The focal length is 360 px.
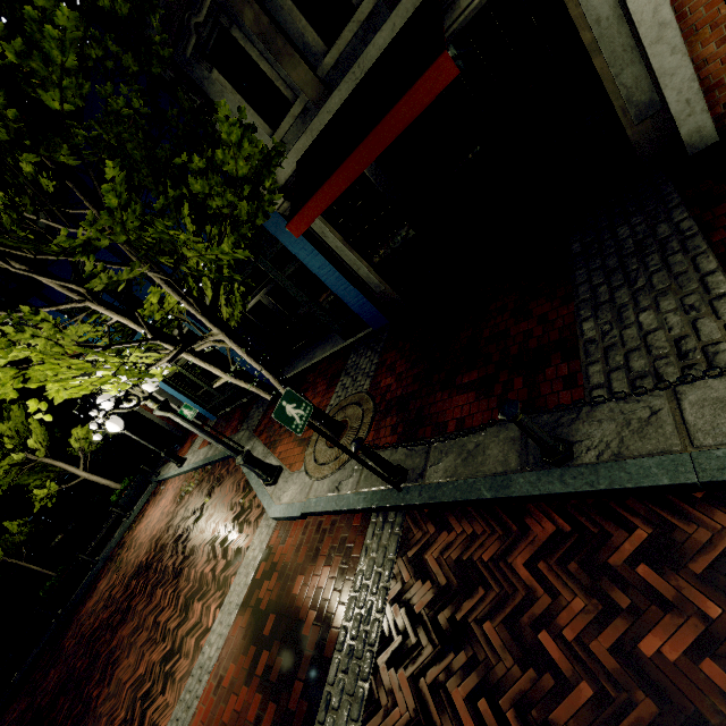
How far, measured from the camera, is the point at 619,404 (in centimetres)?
326

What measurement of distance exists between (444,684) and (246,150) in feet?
18.2

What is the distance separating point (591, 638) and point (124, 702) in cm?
812

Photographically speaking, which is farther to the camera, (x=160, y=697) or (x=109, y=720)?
(x=109, y=720)

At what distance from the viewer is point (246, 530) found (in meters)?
7.20

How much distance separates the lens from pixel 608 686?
2.32 meters

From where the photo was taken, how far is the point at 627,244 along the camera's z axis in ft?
14.6

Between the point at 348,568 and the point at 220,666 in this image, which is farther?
the point at 220,666

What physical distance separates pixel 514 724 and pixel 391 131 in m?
5.49

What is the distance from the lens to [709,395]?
9.20 feet

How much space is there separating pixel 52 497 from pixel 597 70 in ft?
64.4

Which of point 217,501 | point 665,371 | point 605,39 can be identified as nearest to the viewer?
point 665,371

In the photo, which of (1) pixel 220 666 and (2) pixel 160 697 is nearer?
(1) pixel 220 666

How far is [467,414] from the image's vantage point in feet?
15.1

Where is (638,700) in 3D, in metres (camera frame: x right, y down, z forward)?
(1.66, 2.04, 2.19)

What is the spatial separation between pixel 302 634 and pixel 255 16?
27.2ft

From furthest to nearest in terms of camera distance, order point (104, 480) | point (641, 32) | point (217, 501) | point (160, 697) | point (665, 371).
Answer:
point (104, 480), point (217, 501), point (160, 697), point (641, 32), point (665, 371)

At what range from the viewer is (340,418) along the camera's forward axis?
6.99 metres

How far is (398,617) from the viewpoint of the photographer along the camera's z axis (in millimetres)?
3662

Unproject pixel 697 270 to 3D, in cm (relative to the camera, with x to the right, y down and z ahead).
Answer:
(326, -90, 355)

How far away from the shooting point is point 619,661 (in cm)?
235

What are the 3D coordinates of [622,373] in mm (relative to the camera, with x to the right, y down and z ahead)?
(2449, 102, 3430)

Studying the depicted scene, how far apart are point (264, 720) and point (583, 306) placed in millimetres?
5942
